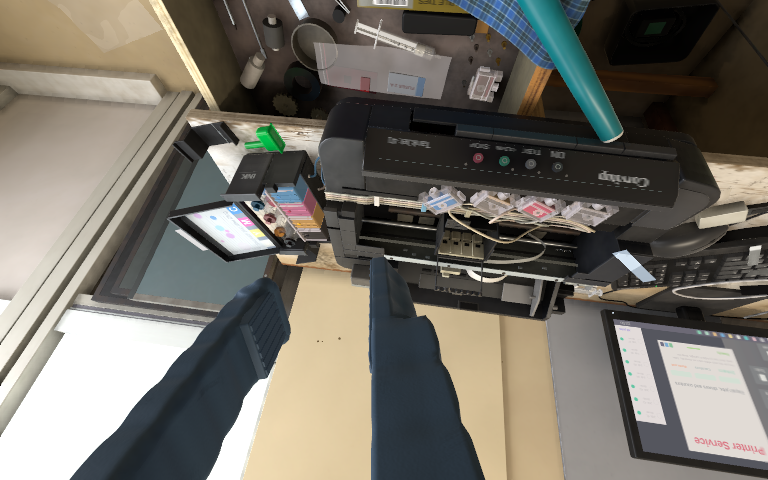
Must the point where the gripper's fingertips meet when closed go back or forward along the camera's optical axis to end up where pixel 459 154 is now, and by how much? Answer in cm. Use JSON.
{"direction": "forward", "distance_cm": 15.3}

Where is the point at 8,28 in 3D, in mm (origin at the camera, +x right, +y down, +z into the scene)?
(-1411, -795, 1195)

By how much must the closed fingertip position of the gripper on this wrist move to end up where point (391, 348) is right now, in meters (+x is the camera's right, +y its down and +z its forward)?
(0.008, 0.006, -0.092)

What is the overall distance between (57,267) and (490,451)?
125.0 cm

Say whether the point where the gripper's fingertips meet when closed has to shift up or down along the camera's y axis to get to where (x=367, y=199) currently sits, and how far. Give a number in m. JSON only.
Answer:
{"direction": "up", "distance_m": 0.083}

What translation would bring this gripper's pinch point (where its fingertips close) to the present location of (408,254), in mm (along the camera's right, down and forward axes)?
(47, -3, 338)

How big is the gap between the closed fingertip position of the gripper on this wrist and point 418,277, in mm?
398

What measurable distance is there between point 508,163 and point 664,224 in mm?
228

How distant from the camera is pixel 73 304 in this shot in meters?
0.889

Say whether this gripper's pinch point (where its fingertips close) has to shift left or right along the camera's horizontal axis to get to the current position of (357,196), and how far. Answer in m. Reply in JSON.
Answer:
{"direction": "left", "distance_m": 0.030}

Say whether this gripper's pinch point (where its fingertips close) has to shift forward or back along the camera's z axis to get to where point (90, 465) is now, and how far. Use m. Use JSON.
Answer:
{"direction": "back", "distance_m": 0.111}

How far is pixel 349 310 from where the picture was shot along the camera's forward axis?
80.7 cm

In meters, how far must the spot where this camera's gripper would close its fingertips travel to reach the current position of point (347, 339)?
0.623

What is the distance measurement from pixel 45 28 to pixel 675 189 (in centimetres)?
191.3

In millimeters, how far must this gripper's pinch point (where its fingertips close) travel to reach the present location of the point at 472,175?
208

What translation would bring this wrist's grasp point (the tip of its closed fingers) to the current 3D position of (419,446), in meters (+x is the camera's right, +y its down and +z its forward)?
(0.013, 0.016, -0.125)

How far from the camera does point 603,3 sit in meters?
0.886

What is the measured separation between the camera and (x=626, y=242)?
0.432 m

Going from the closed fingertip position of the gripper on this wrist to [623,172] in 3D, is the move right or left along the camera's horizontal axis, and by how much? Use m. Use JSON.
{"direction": "right", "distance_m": 0.260}

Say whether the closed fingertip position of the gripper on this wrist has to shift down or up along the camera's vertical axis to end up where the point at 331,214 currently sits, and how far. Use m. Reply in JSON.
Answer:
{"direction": "up", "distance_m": 0.063}
